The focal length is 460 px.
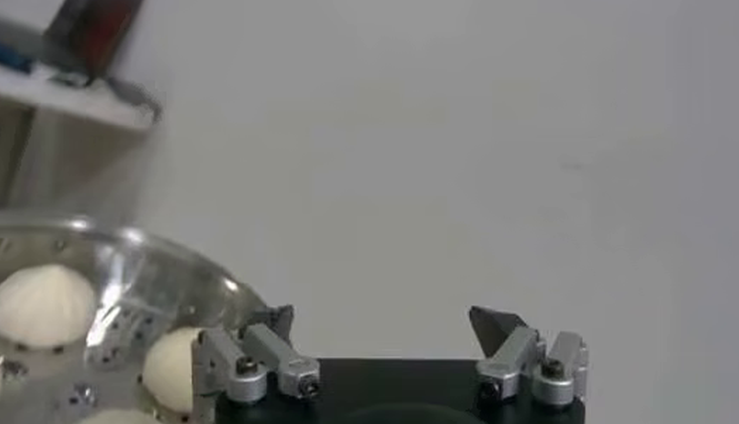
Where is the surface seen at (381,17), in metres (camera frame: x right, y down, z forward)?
(0.015, -0.240, 0.566)

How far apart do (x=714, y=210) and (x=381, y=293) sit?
1.031 feet

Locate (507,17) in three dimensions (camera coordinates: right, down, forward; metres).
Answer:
(0.137, -0.194, 0.460)

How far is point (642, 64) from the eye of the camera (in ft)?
1.238

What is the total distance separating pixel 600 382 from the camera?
37.3cm

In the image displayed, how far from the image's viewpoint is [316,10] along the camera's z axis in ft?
2.109

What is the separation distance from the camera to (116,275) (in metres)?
0.412

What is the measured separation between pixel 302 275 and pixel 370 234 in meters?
0.124

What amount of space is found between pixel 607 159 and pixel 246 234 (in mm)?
495

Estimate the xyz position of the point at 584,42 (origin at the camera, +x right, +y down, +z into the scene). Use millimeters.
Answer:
(191, -150, 409)

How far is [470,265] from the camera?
1.491 feet

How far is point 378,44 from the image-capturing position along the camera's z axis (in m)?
0.562

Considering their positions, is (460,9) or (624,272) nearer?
(624,272)

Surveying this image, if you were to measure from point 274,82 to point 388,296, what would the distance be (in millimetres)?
372

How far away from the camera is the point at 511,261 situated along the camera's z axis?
1.408 ft

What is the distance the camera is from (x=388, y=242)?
52.0cm

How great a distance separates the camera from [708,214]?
339 millimetres

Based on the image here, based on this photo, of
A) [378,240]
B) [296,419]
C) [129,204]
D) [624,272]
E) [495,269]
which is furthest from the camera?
[129,204]

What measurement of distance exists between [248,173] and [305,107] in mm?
145

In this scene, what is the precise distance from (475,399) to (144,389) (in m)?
0.312

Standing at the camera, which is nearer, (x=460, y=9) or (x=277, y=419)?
(x=277, y=419)

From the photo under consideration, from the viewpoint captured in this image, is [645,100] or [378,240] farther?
[378,240]

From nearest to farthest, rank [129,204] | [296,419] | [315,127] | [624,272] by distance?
[296,419], [624,272], [315,127], [129,204]
